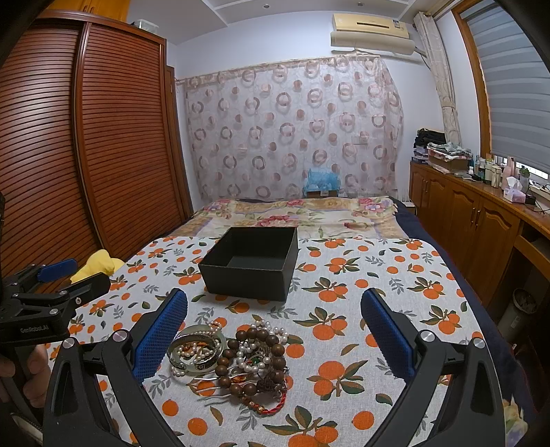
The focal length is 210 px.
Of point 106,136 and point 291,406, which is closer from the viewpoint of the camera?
point 291,406

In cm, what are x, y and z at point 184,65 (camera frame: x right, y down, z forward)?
(-105.2, -187.1, 182.1)

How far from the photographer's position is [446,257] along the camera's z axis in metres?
0.729

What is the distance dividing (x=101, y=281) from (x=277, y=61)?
2347 millimetres

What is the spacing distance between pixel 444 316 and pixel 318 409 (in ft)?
0.669

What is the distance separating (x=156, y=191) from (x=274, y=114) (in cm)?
139.5

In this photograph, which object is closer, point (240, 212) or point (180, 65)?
point (240, 212)

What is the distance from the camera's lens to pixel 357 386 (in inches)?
6.05

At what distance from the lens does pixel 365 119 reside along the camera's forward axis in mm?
1794

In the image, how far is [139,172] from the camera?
1010 mm

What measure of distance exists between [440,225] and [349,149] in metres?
1.137

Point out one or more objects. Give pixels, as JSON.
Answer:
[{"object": "wooden wardrobe", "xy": [85, 154]}]

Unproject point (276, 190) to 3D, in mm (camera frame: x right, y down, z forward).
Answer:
(13, -349, 2262)

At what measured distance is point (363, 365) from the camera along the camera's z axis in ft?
0.576

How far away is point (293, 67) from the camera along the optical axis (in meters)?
1.719

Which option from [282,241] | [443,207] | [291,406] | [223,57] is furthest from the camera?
[223,57]

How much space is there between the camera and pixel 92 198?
0.688m

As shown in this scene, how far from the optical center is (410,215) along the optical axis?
1.163 metres
